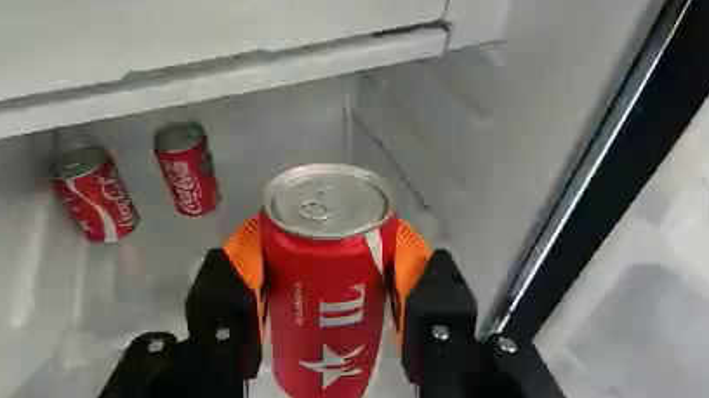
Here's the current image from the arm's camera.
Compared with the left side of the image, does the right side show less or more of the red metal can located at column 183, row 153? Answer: less
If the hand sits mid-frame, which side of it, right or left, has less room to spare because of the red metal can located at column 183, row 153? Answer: left
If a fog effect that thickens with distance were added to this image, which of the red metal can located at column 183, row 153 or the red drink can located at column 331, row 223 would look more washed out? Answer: the red metal can
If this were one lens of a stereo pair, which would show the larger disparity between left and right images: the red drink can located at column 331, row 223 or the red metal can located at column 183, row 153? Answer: the red drink can
